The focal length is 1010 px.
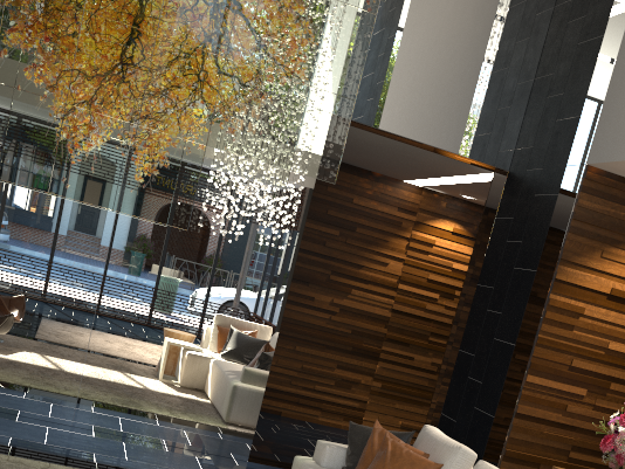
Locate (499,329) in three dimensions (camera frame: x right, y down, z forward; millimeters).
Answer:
(1441, 711, 7813)

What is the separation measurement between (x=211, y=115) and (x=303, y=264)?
4.25 meters

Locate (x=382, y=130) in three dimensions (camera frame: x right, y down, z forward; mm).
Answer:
(553, -782, 8320)

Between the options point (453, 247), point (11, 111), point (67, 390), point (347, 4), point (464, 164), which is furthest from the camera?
point (453, 247)

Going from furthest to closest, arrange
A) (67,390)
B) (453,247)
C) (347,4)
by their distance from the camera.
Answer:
(453,247) > (67,390) > (347,4)

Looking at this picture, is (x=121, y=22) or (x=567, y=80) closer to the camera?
(x=121, y=22)

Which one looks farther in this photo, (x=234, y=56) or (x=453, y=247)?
(x=453, y=247)

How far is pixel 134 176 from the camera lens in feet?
23.0

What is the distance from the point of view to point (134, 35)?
22.9 feet

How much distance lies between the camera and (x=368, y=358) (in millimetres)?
11355

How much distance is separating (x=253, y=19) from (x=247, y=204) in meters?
1.48

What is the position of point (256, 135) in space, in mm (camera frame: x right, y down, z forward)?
(-363, -632, 7166)

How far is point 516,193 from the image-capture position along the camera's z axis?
27.0 ft

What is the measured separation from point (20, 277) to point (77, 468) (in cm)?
178

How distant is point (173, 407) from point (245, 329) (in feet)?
2.75

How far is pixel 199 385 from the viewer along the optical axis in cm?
803

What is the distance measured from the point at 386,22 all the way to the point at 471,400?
2.95m

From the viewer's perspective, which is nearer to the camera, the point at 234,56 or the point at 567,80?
the point at 234,56

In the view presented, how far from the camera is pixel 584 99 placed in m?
7.53

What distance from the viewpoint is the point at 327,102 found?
286 inches

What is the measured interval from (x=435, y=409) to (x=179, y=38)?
11.9ft

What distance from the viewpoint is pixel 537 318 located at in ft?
23.7

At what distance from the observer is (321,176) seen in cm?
726
